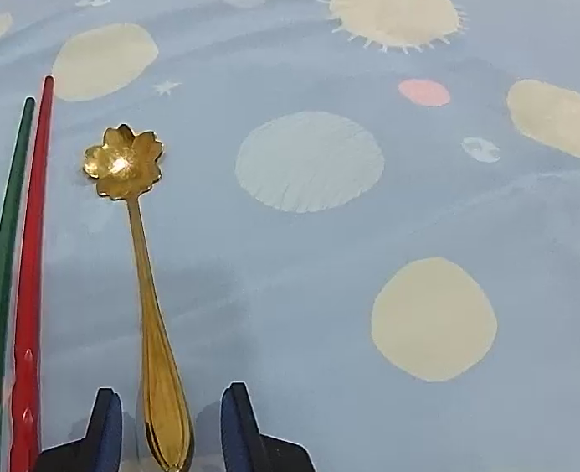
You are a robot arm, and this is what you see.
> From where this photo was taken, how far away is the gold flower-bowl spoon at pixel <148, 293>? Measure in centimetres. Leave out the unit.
14.4
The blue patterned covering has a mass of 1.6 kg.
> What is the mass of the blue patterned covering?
The mass of the blue patterned covering is 1.6 kg.
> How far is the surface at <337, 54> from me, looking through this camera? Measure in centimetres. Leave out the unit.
20.7
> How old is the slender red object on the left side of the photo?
The age of the red object cannot be determined from the photo.
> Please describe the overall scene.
A gold-coloured spoon with a flower-shaped bowl lies on a light blue surface patterned with pale rounded shapes. A slender red object and a slender green object lie side by side at the left edge. Two dark gripper fingers are visible at the bottom, on either side of the spoon's handle.
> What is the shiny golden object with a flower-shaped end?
A gold-coloured spoon
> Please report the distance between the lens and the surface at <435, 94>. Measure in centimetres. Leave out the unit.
19.0
